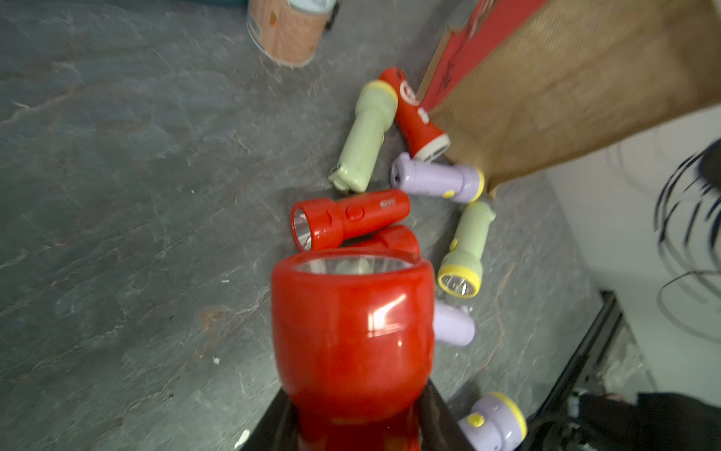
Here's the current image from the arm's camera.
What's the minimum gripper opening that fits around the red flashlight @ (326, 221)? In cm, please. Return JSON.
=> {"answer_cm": 3.4}
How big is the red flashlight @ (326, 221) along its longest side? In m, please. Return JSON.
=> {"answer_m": 0.118}
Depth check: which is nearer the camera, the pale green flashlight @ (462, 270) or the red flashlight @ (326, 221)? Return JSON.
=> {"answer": "red flashlight"}
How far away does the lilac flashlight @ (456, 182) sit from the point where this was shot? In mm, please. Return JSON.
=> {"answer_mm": 309}
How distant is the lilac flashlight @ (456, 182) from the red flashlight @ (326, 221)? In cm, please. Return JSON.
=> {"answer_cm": 18.7}
